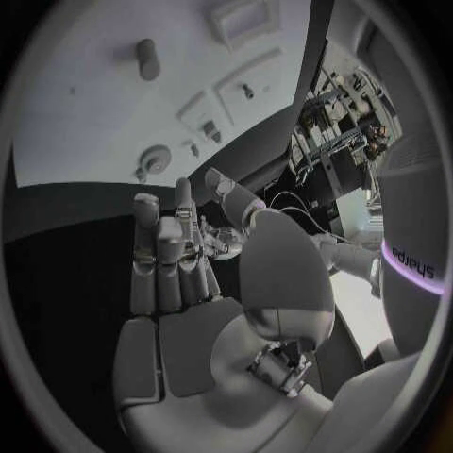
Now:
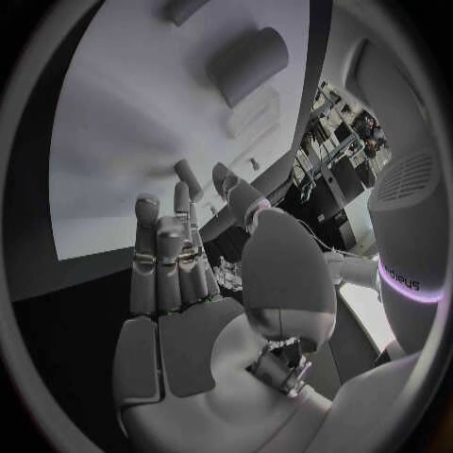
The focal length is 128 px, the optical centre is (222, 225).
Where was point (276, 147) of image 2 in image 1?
[275, 88]
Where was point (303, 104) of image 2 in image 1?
[309, 42]
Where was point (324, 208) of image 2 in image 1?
[318, 195]
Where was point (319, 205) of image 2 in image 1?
[314, 191]
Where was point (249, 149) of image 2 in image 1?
[242, 71]
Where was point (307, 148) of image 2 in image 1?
[307, 128]
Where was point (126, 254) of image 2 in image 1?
[92, 193]
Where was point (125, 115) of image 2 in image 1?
out of view
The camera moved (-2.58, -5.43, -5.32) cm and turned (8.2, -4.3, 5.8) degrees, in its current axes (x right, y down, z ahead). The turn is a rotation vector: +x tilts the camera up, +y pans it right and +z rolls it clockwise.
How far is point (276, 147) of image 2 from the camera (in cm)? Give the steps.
Match in image 1: (275, 88)
Lens distortion: too large to triangulate
Estimated depth ≈ 25.9 cm
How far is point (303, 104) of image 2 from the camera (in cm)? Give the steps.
Match in image 1: (309, 42)
Lens distortion: too large to triangulate
Estimated depth ≈ 16.6 cm
